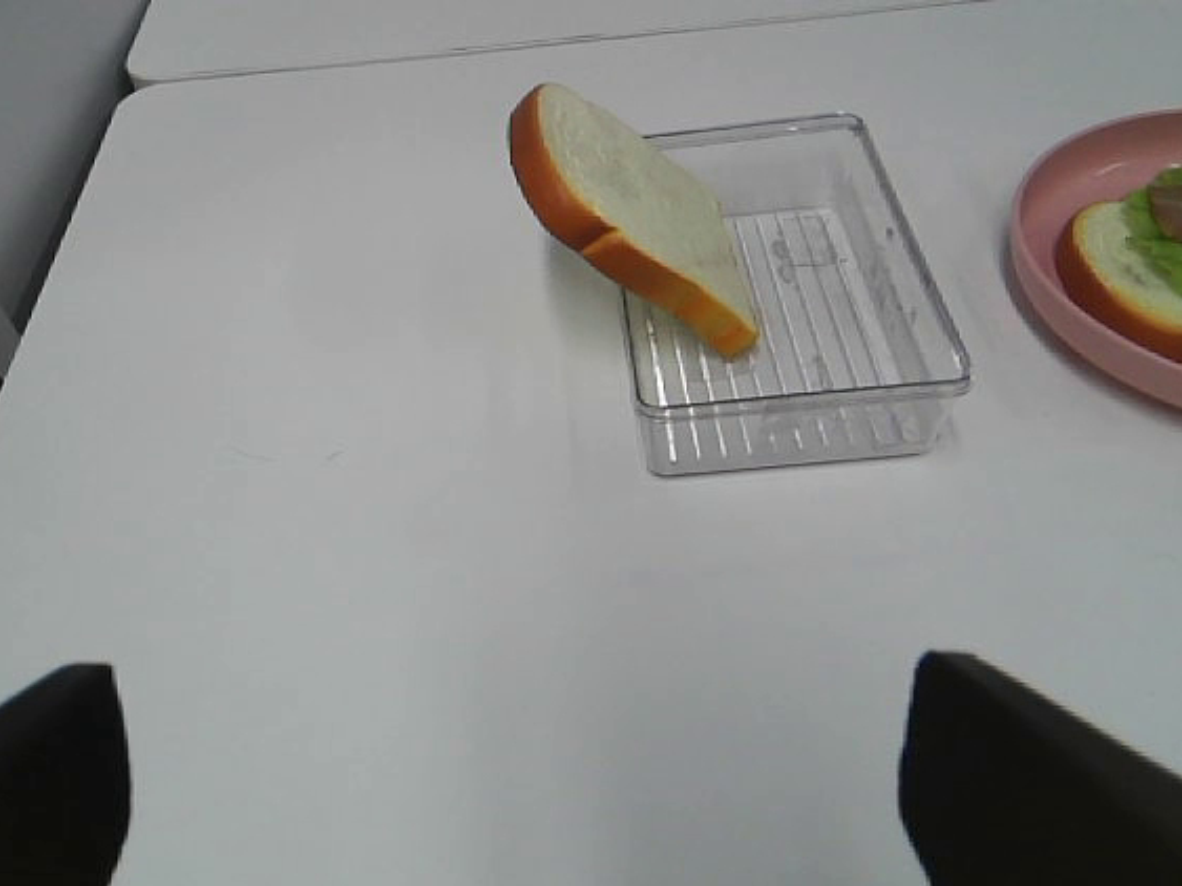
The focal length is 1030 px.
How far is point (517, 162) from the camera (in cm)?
43.3
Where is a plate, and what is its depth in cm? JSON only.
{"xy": [1111, 158], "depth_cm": 53.4}
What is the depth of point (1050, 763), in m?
0.09
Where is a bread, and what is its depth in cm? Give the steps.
Position in the image: (607, 194)
Edges: (510, 121), (753, 302)
Size in pixels = √((753 - 510)² + (302 - 121)²) = 303 px
True size ≈ 13.9 cm
Depth = focal length × true size / size in pixels = 1030 × 13.9 / 303 = 47.3 cm
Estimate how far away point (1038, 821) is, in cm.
9.5
